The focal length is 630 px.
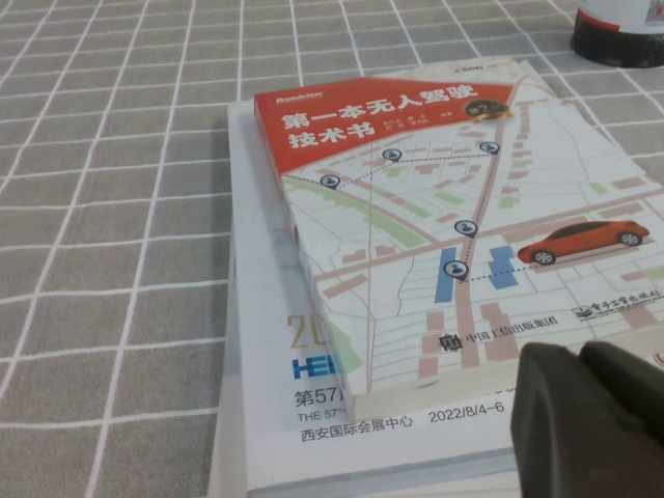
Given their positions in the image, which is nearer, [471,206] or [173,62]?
[471,206]

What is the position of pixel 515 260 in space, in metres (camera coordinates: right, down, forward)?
(0.081, 0.002, 0.271)

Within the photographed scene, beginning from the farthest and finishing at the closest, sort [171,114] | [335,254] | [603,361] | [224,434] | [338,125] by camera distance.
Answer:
1. [171,114]
2. [338,125]
3. [335,254]
4. [224,434]
5. [603,361]

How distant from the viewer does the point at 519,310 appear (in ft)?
0.82

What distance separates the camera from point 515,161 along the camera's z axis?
326 mm

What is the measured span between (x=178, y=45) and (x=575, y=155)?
14.70 inches

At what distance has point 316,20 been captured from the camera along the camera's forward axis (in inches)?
23.09

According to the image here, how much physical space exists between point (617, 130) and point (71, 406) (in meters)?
0.36

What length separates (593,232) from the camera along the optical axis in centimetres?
28.2

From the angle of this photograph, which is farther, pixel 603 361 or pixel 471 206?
pixel 471 206

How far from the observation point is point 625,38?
1.530 feet

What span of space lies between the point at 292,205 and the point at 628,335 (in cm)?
16.0

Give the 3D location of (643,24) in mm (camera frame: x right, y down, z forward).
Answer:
(229, -168, 456)

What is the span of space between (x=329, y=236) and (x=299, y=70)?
0.26 metres

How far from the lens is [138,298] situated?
0.32 metres

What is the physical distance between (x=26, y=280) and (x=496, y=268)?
24.0 centimetres

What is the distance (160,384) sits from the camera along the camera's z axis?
0.28 m

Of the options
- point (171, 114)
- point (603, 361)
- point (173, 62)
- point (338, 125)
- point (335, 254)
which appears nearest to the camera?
point (603, 361)

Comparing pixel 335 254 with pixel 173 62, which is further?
pixel 173 62

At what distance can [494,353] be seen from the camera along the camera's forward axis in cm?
23.4

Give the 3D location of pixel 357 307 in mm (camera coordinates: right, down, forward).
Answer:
(13, 21, 257)

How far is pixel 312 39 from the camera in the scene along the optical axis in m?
0.55

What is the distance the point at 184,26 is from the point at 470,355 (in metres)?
0.47
